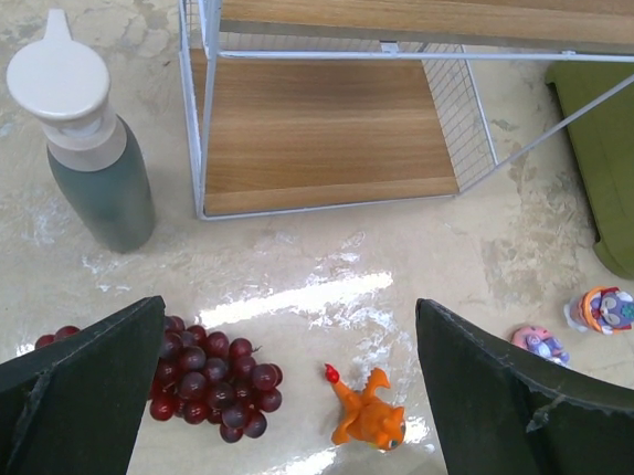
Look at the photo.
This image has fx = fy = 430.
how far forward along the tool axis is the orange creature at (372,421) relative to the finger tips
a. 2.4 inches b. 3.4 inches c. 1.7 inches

c. 1.7 inches

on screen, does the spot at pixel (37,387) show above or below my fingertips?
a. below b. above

a. below

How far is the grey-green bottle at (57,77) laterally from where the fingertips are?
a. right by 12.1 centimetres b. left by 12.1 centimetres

b. left by 12.1 centimetres

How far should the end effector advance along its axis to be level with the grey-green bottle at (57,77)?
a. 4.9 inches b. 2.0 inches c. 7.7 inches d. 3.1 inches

a. 4.9 inches

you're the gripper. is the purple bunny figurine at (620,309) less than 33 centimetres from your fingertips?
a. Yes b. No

b. No

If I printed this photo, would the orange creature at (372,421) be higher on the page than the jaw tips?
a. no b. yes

a. no

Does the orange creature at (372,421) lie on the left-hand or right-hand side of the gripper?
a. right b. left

a. right

